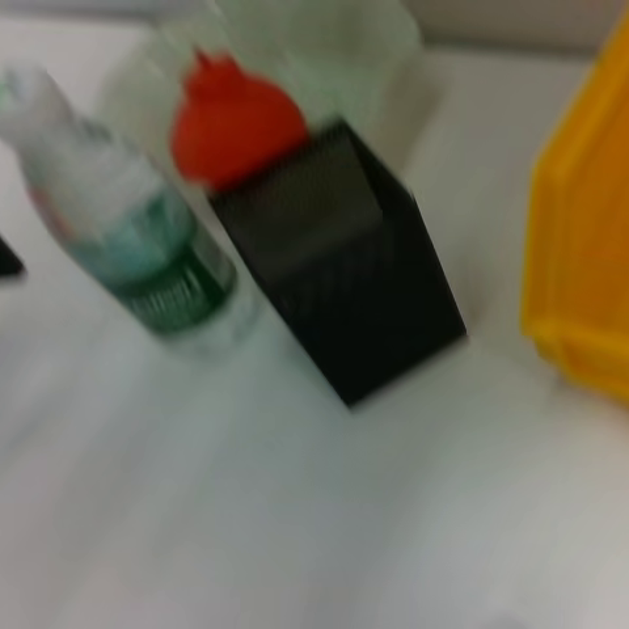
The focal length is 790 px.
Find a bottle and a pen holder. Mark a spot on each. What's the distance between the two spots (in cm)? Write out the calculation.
Bottle: pixel (122, 216), depth ≈ 35.6 cm
Pen holder: pixel (345, 281), depth ≈ 32.6 cm
Difference across the image ≈ 10.5 cm
Depth difference = 35.6 - 32.6 = 3.0 cm
Straight-line distance = sqrt(difference across the image^2 + depth difference^2) = sqrt(10.5^2 + 3.0^2) = 10.9 cm
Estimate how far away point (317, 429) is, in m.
0.39
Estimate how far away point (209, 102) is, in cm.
47.2
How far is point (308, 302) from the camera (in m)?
0.32
